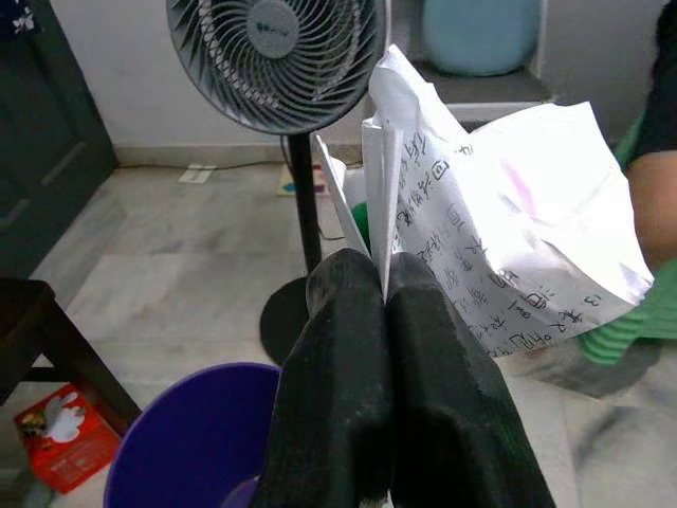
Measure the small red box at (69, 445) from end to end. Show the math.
Physical size ≈ 16.3 cm
Edges: (38, 403), (91, 475)
Apparent size = sqrt((91 - 38)^2 + (475 - 403)^2) = 89 px
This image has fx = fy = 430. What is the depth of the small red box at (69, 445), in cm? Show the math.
Depth = focal length * physical size / apparent size = 430 * 16.3 / 89 = 78.8 cm
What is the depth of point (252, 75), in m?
0.54
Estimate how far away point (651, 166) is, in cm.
52.9
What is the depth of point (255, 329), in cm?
101.0
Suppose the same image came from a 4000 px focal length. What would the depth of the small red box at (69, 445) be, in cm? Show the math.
Depth = focal length * physical size / apparent size = 4000 * 16.3 / 89 = 732.6 cm
